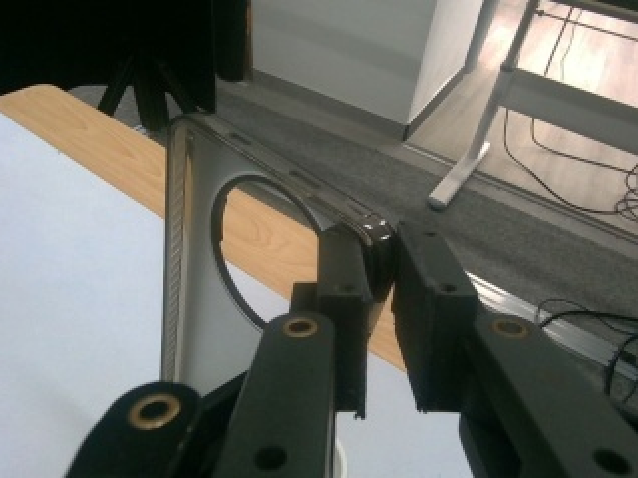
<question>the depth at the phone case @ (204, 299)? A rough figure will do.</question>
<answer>approximately 6 inches</answer>
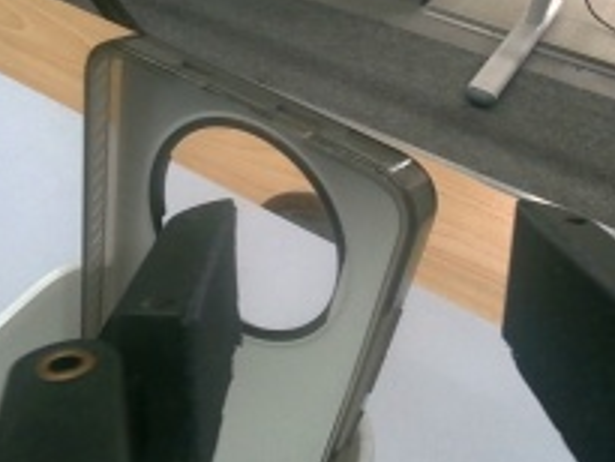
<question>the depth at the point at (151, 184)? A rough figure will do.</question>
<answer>approximately 6 inches</answer>
